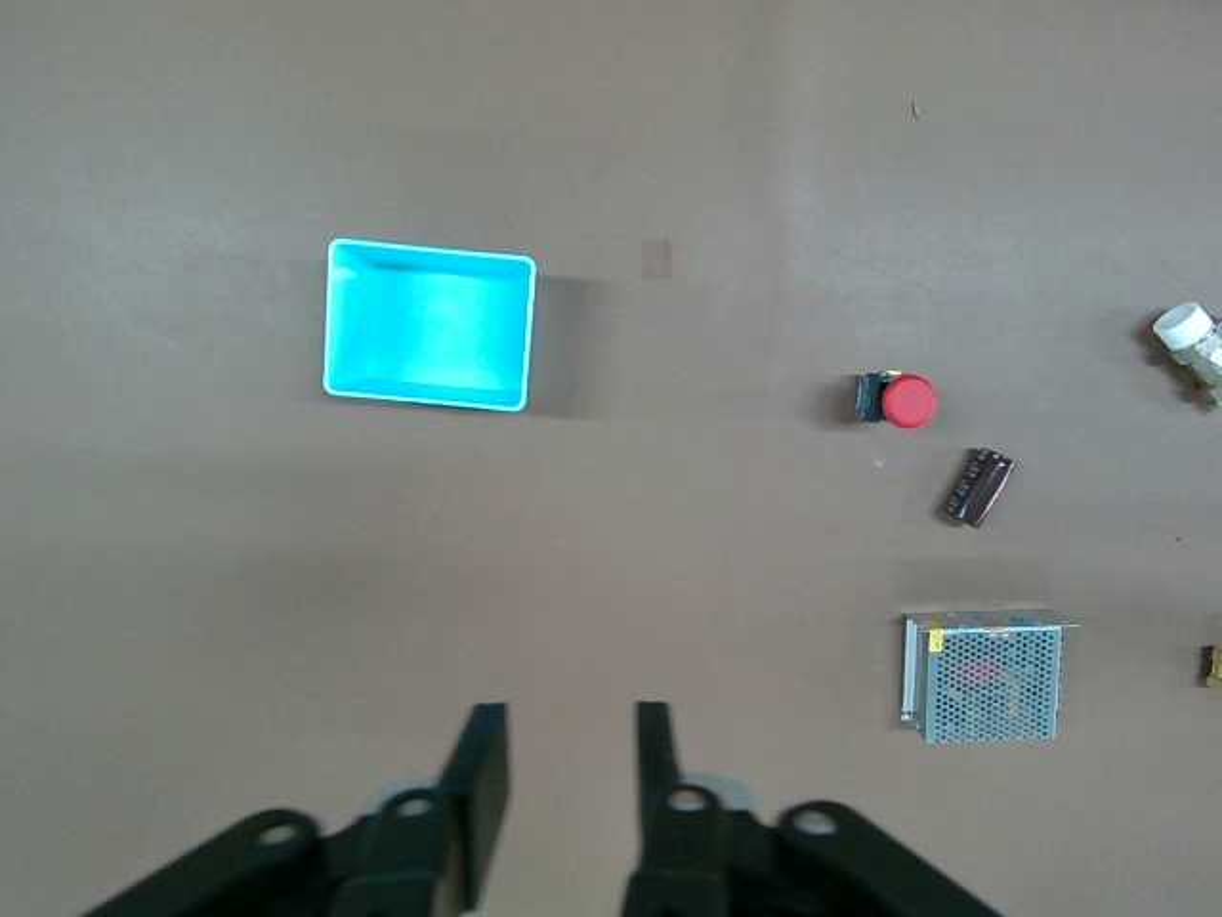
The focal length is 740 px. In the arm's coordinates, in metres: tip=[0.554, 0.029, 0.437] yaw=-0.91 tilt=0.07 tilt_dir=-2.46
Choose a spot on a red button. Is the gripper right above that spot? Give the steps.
Red button: pixel (909, 396)
Spot straight below the gripper: (603, 457)
Gap right in the image ~ 0.220 m
Gap up in the image ~ 0.051 m
Image right, in the arm's axes = (cos(yaw), sin(yaw)) = (cos(-0.91), sin(-0.91)) = (0.614, -0.790)
Image up, in the arm's axes = (-sin(yaw), cos(yaw)) = (0.790, 0.614)
Move = gap right * image right + gap up * image up = 0.220 * (0.614, -0.790) + 0.051 * (0.790, 0.614) = (0.175, -0.142) m
Goal = tip + move = (0.554, 0.029) + (0.175, -0.142) = (0.729, -0.113) m
Distance to move = sqrt(0.175**2 + (-0.142)**2) = 0.225 m
Lined up (within 0.02 m)? 0.225 >= 0.02, so no
